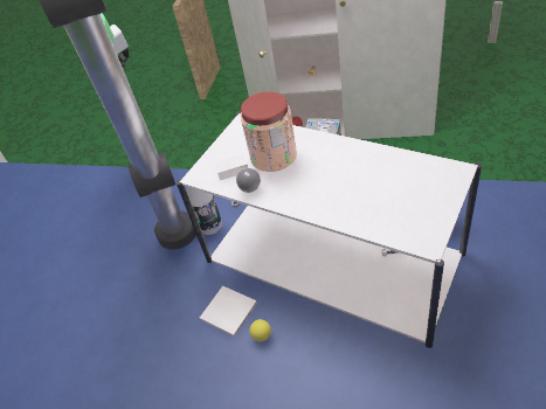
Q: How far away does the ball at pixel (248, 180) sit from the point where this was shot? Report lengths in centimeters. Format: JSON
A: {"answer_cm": 87.7}
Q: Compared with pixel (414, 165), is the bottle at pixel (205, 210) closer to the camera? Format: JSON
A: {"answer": false}
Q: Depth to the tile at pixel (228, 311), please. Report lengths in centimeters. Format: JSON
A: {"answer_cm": 102.2}
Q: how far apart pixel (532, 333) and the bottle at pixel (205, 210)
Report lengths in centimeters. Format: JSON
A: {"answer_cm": 66.5}
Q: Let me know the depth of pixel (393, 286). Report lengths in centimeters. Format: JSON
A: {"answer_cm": 101.0}
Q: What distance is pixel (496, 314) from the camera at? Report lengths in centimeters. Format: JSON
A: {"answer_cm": 94.8}
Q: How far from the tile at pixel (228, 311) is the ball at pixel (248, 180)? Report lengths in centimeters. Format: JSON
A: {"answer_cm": 29.4}
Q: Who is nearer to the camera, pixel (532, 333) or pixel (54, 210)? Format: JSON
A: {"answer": "pixel (532, 333)"}
